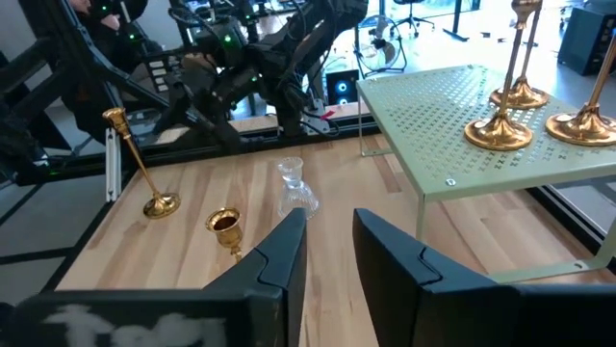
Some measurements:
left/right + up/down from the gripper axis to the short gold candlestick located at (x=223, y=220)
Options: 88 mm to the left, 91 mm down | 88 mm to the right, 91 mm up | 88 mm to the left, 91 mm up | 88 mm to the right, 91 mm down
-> 88 mm to the left, 91 mm down
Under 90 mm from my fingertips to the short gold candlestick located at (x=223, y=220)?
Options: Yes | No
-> No
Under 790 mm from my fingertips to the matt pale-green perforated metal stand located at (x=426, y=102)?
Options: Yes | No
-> Yes
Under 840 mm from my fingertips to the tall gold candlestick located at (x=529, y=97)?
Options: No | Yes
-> Yes
